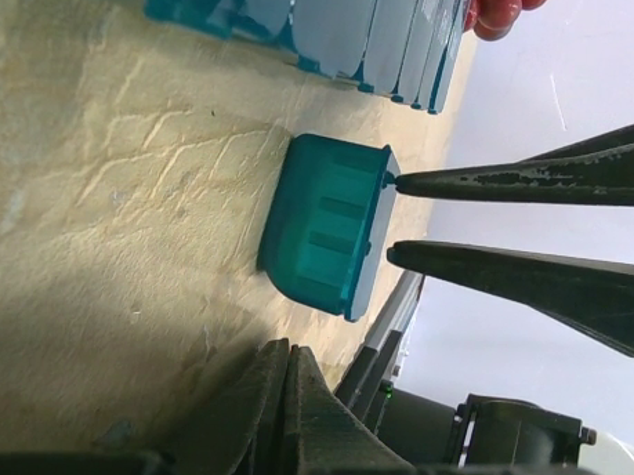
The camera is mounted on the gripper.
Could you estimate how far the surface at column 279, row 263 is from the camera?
0.120m
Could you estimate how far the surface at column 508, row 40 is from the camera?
0.569m
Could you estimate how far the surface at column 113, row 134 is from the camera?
0.066m
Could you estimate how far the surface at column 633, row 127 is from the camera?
0.139m
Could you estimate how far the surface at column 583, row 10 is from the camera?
0.540m
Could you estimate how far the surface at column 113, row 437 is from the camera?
0.085m
